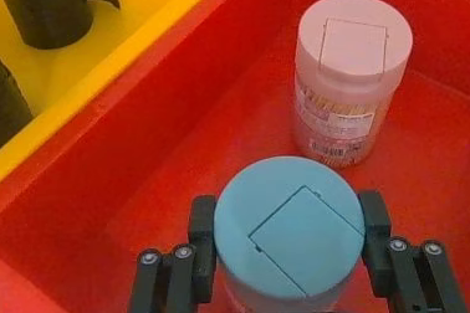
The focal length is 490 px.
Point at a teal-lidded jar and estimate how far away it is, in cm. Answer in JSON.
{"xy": [289, 231], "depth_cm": 14.2}
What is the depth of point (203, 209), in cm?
15.6
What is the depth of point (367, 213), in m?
0.150
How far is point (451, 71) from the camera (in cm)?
28.8
